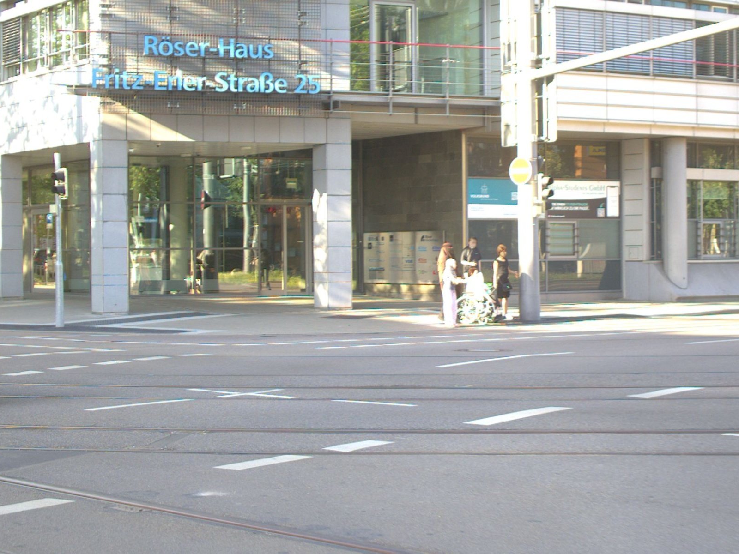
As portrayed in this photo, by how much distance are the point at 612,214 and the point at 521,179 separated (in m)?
3.01

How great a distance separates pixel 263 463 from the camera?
34.8ft

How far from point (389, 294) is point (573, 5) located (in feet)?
30.9

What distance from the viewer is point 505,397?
50.0 feet

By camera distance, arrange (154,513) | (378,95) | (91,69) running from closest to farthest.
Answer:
(154,513) < (91,69) < (378,95)

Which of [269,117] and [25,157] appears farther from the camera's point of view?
[25,157]

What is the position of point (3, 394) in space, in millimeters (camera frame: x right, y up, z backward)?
(-3626, -1156, -15664)

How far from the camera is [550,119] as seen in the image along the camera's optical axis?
35.2 metres

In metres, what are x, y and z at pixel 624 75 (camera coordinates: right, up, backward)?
(6.31, 4.94, -39.13)

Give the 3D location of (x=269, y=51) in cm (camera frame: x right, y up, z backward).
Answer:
(-230, 517, -3642)

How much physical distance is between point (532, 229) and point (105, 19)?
477 inches

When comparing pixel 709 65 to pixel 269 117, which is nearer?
pixel 269 117

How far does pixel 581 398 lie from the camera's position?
1507cm

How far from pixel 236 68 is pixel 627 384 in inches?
828

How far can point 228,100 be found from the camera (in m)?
36.2

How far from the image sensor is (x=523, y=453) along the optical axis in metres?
11.1

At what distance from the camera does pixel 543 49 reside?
35.0 m

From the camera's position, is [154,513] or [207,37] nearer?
[154,513]

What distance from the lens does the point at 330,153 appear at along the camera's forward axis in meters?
37.4

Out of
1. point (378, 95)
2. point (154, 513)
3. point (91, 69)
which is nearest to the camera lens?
point (154, 513)

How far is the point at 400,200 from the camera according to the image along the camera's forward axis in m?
42.4

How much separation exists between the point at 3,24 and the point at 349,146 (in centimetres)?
1033

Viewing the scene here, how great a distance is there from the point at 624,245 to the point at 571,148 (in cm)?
297
